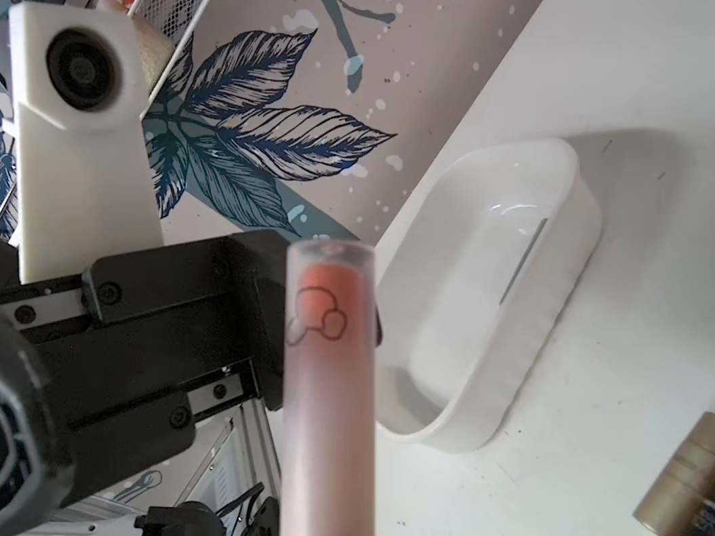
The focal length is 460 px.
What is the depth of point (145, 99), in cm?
15.3
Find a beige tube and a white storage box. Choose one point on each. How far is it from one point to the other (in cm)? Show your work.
Beige tube: at (326, 504), depth ≈ 8.4 cm
White storage box: at (484, 268), depth ≈ 43.0 cm
Gap in the image plane ≈ 16.8 cm
Depth gap = 43.0 - 8.4 = 34.6 cm
Distance = sqrt(gap in the image plane^2 + depth gap^2) = sqrt(16.8^2 + 34.6^2) = 38.5 cm
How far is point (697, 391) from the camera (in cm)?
25.5
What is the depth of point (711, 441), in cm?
22.7
